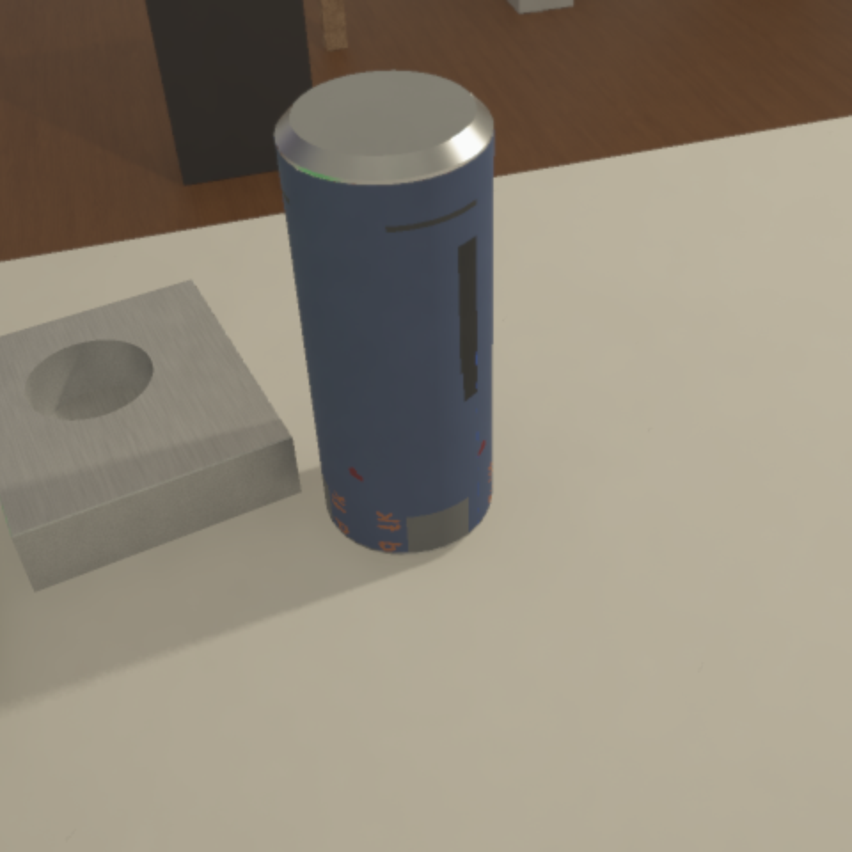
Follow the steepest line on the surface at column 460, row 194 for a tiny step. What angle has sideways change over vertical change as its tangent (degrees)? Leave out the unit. 0
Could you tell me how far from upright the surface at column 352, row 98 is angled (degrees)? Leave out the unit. 90
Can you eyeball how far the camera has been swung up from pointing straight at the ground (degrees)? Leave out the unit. 48
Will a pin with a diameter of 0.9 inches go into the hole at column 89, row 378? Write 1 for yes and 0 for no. 1
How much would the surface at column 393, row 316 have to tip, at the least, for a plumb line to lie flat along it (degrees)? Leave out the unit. 0
